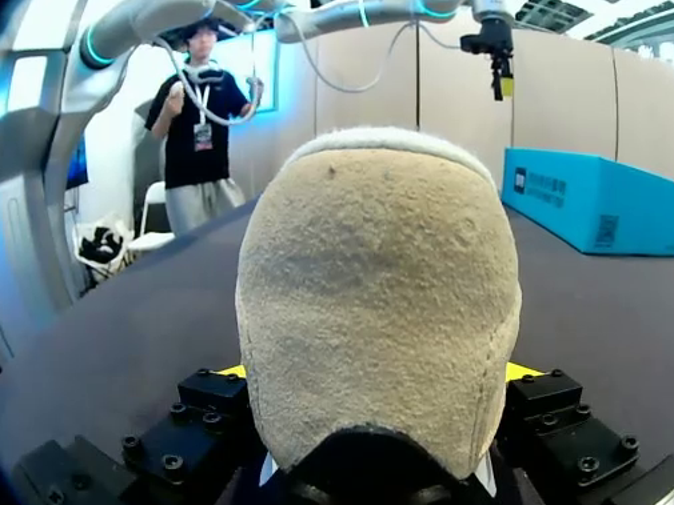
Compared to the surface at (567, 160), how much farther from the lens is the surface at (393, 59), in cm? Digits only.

107

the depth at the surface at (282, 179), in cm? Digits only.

6

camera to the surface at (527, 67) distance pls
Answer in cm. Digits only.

125

